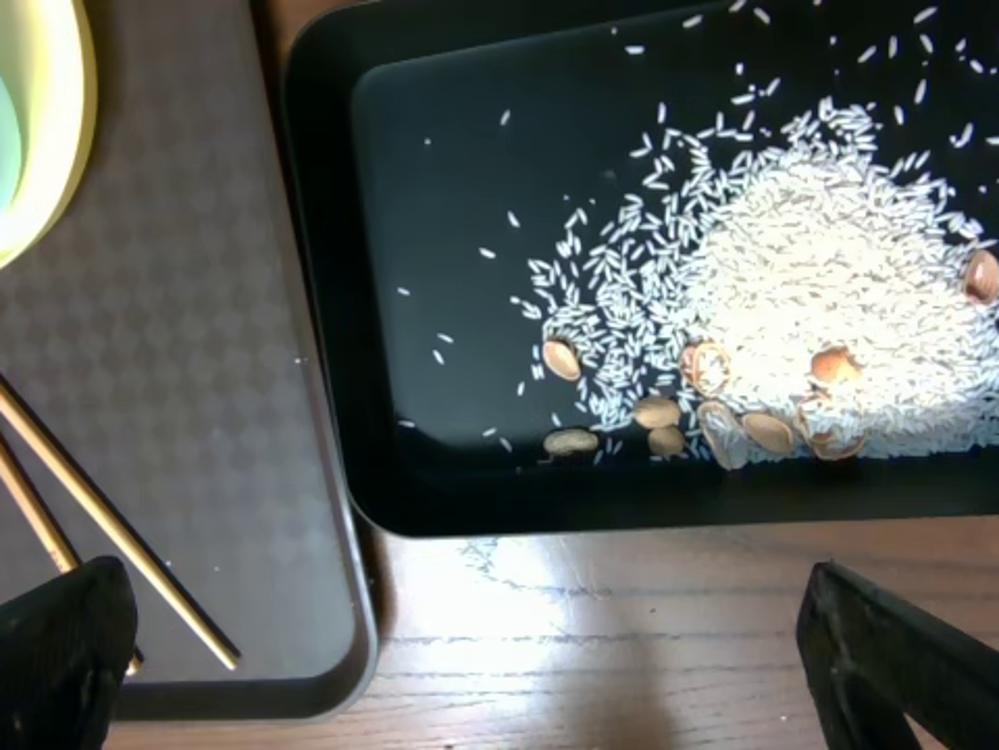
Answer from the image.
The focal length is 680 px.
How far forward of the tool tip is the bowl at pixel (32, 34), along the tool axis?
The bowl at pixel (32, 34) is 23.4 cm ahead.

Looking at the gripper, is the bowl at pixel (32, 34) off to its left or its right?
For the bowl at pixel (32, 34), it's left.

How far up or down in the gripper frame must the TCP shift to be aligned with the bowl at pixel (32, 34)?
Approximately 8.3 cm up.

